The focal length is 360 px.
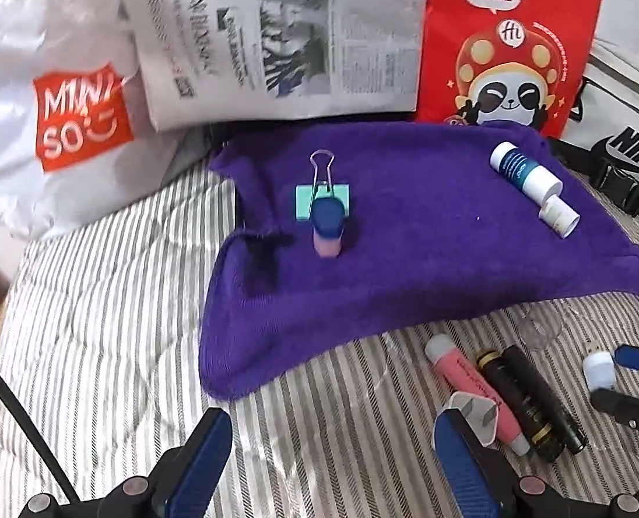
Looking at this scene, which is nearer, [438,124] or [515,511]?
[515,511]

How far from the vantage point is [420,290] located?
194 mm

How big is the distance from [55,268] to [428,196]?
34.5 centimetres

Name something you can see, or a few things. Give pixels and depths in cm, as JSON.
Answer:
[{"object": "striped bed", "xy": [118, 278], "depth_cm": 25.3}]

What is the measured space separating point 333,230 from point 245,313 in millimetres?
80

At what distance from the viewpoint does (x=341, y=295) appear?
19.0 centimetres

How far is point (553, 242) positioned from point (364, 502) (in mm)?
263

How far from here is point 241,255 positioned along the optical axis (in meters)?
0.210

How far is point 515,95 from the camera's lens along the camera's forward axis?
33.5cm

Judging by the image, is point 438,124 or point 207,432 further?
point 438,124

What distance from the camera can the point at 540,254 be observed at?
0.258 meters

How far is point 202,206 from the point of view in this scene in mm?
308

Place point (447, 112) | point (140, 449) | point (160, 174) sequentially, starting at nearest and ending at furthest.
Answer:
1. point (140, 449)
2. point (160, 174)
3. point (447, 112)

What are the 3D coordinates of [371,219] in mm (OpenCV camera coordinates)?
(41, -32, 279)

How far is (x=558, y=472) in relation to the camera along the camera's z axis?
14.3 centimetres

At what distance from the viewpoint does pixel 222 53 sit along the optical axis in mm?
254

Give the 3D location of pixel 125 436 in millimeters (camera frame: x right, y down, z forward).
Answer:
(-117, 99, 168)

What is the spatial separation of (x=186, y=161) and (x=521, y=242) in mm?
324
